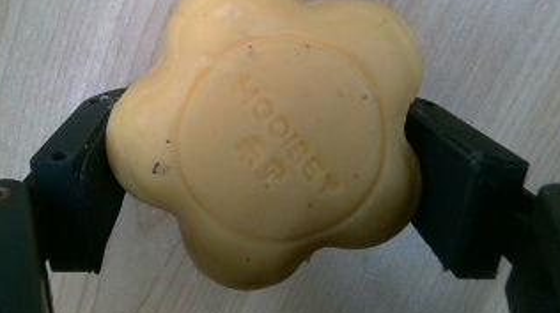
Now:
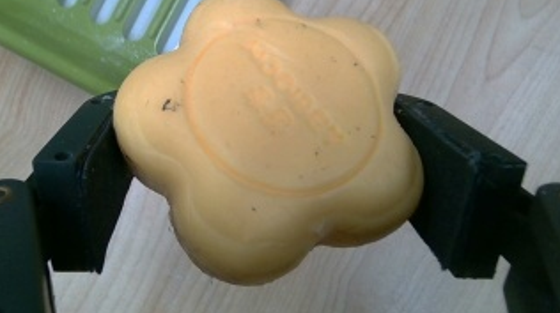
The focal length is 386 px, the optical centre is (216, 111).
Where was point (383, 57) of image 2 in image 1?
moved
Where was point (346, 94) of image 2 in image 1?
moved
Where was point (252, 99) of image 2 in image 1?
moved
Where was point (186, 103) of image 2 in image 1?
moved
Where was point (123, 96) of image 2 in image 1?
on the gripper
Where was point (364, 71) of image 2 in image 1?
moved
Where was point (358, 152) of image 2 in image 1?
moved
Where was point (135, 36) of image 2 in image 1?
out of view
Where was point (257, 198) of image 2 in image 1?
moved
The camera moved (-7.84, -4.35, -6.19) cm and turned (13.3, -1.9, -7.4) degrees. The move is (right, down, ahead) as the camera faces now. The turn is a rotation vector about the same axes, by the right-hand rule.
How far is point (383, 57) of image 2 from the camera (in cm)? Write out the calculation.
Match in image 1: it moved, so can't triangulate
Estimated depth ~ 7.1 cm
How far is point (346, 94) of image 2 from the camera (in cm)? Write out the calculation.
Match in image 1: it moved, so can't triangulate
Estimated depth ~ 6.5 cm
